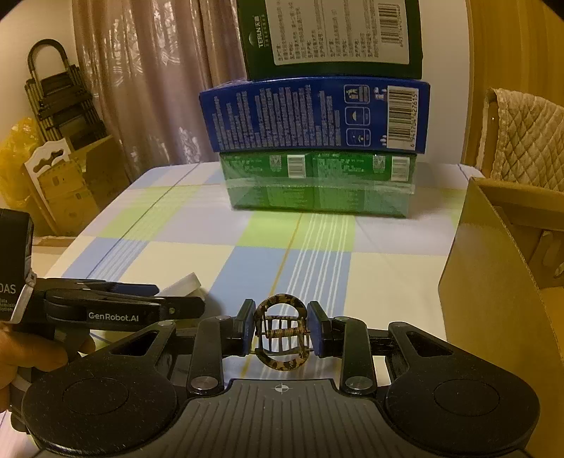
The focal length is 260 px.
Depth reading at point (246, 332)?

102 mm.

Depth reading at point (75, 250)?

383 mm.

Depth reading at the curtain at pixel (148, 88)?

1203 mm.

